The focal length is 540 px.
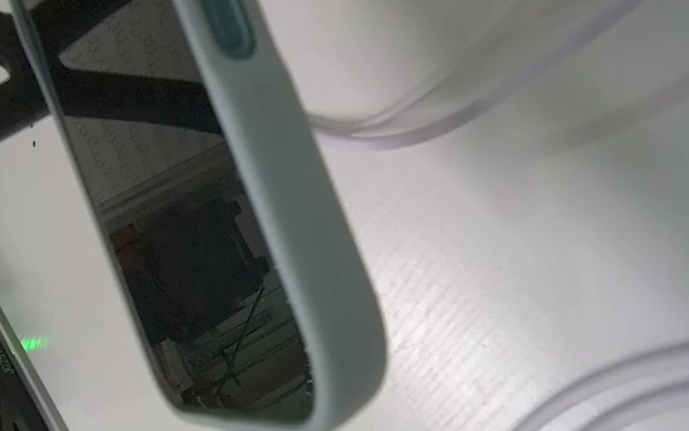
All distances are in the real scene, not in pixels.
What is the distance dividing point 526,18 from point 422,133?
0.129 ft

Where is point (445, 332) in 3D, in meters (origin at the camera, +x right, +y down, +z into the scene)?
(0.031, 0.035, 0.175)

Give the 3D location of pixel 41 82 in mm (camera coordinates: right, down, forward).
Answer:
(-72, -29, 123)

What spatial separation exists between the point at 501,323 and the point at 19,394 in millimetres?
314

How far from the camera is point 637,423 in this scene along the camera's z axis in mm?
150

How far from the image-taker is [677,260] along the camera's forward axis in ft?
0.471

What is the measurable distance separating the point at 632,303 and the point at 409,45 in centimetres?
9.2

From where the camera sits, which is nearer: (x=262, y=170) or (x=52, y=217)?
(x=262, y=170)

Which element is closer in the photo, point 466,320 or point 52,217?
point 466,320

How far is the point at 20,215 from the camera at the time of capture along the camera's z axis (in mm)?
307

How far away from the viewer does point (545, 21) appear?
0.155 metres

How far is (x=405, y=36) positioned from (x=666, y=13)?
2.59 inches

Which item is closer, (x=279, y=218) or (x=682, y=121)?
(x=279, y=218)

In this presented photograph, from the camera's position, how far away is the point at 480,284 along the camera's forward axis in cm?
16.8

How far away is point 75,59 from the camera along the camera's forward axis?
115mm

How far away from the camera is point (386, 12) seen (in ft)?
0.580

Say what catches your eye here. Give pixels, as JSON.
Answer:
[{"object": "phone", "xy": [231, 181]}]

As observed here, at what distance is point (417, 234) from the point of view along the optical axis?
0.177 meters
